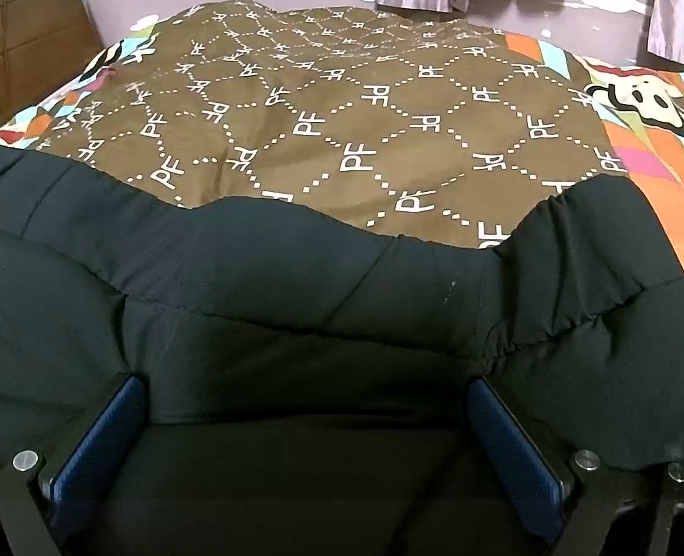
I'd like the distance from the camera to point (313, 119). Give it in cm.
About 33.2 cm.

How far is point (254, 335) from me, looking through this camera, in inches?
About 4.9 in.

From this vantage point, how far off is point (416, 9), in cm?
About 76.6 cm.

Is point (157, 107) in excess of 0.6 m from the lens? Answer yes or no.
No.

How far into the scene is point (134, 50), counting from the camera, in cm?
About 64.0 cm.

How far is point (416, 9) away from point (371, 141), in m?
About 0.745 m.

